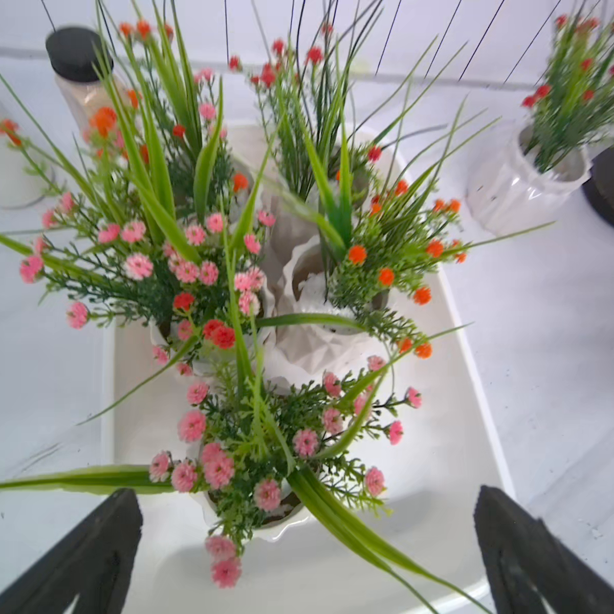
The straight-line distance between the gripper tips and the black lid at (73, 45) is 0.318 m.
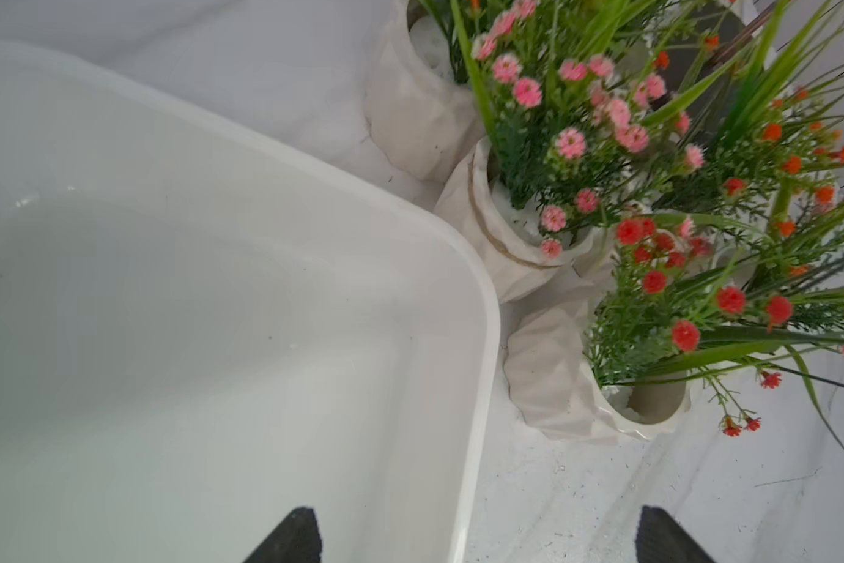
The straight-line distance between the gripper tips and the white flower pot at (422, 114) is 0.199 m.
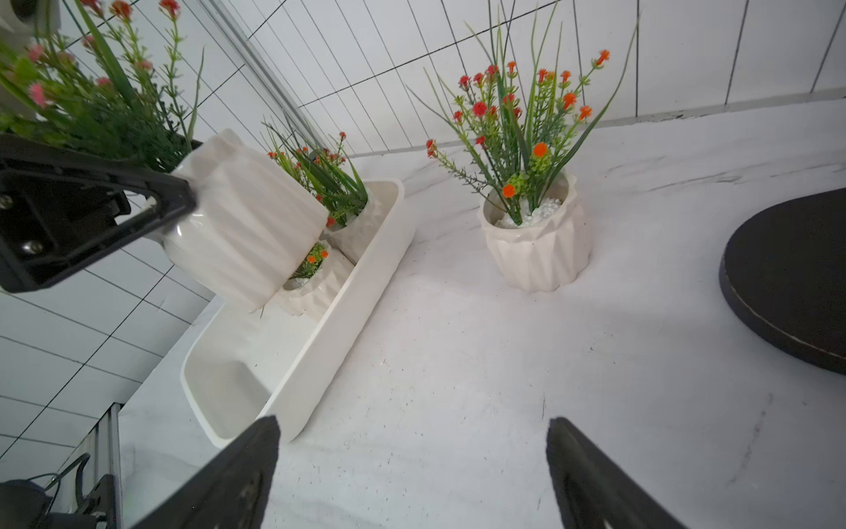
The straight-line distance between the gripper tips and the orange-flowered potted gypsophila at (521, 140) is 0.199 m.
